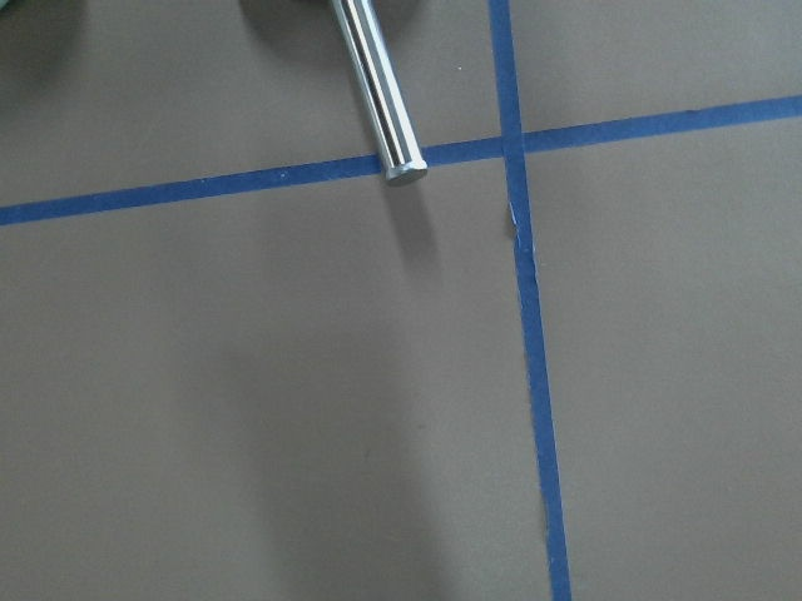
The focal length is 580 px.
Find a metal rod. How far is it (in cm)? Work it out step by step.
Pixel: (399, 150)
Edge pixels: (362, 93), (397, 83)
Size in the image = √((397 − 362)² + (93 − 83)²) = 36 px
True size ≈ 1.5 cm
Distance from the camera = focal length × true size / size in the image = 580 × 1.5 / 36 = 24.2 cm
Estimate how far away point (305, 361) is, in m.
0.308
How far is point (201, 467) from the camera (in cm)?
31.7
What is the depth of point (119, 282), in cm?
31.3
